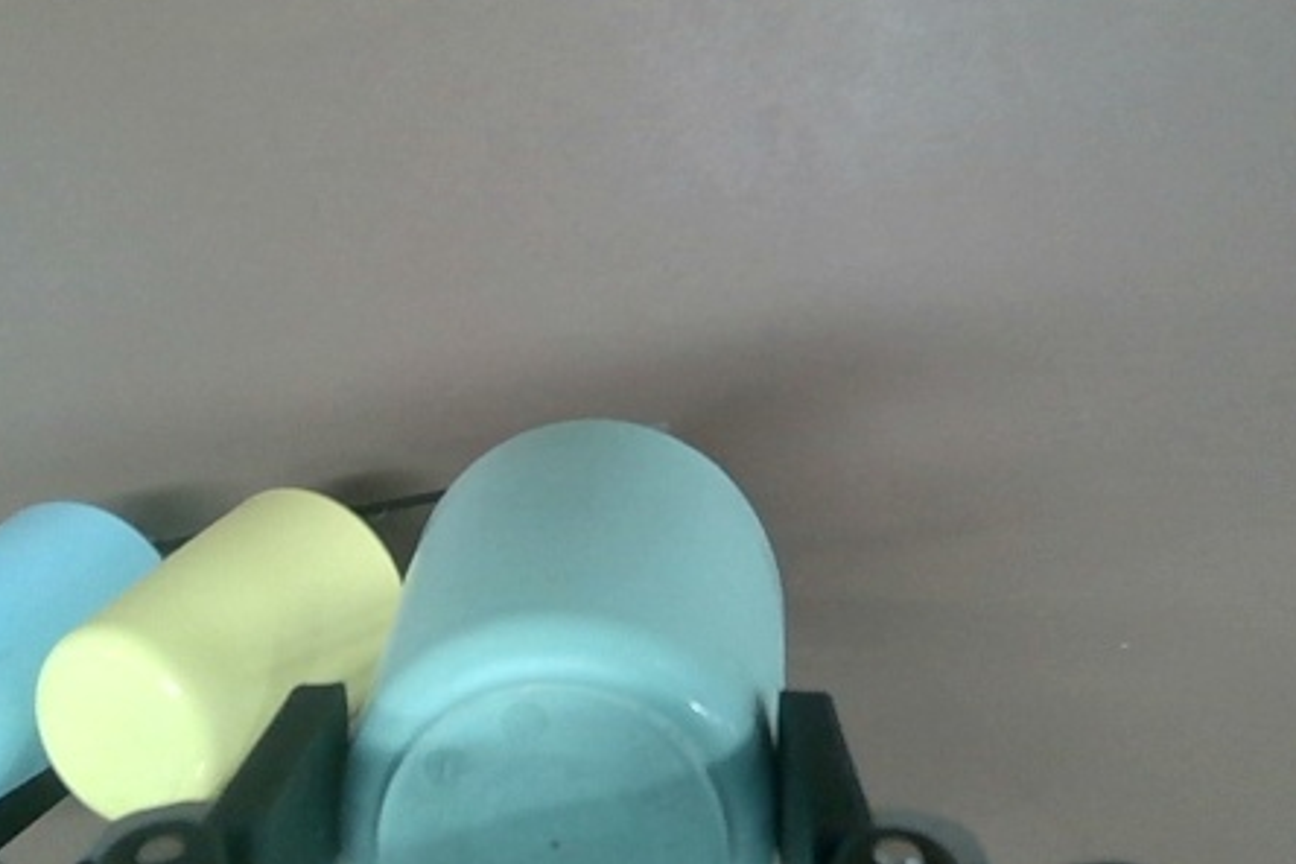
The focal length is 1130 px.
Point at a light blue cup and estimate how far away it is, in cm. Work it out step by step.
Location: (561, 754)
Edges: (366, 710), (768, 736)
Span in pixels = sqrt((768 - 366)^2 + (736 - 710)^2) = 403 px
Actual span: about 4.9 cm
Distance = focal length * actual span / span in pixels = 1130 * 4.9 / 403 = 13.7 cm
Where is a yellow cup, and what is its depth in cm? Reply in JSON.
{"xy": [153, 702], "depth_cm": 28.0}
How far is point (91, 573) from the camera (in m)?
0.342
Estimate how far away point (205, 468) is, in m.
0.447
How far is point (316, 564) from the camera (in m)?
0.328
